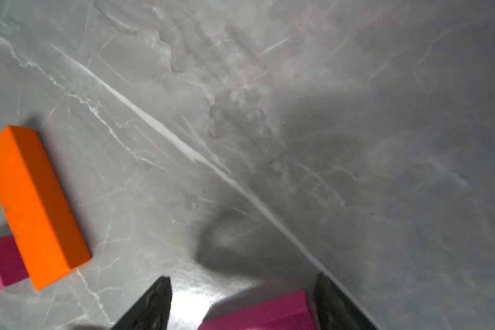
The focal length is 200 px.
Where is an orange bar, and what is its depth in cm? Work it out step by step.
Pixel: (50, 243)
Edges: (1, 131), (64, 276)
Span in the image = √((64 − 1)² + (276 − 131)²) = 158 px
Actual span ≈ 9.0 cm
Depth = focal length × actual span ÷ span in the image = 200 × 9.0 ÷ 158 = 11.4 cm
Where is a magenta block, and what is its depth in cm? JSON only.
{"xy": [274, 328], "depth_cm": 8.6}
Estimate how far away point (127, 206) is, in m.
0.119
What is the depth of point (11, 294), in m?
0.140
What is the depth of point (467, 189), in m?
0.083
